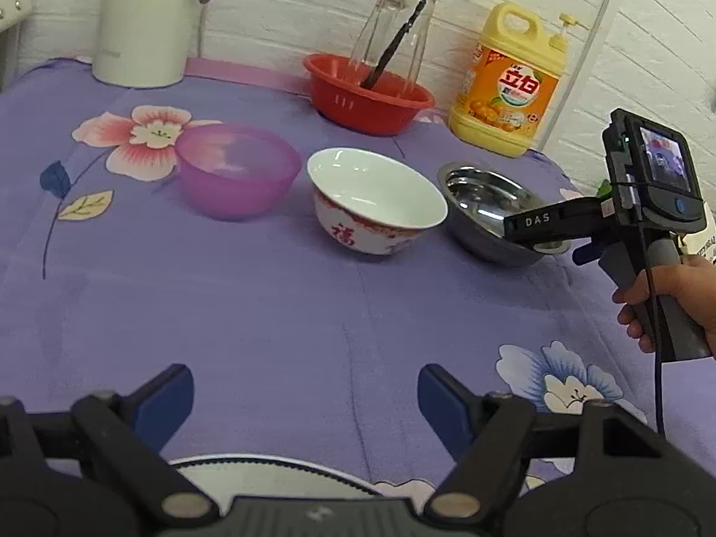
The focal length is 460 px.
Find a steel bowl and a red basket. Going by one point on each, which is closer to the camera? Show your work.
Steel bowl: pixel (481, 196), depth ≈ 45.2 cm
Red basket: pixel (348, 105), depth ≈ 54.7 cm
Comparison: 45.2 < 54.7
Closer: steel bowl
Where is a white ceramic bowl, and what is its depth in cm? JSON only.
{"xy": [399, 202], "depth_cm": 39.0}
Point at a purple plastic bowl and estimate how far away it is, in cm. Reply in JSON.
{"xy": [255, 166], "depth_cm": 39.1}
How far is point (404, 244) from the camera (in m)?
0.339
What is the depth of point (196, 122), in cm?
47.0
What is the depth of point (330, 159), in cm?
37.4
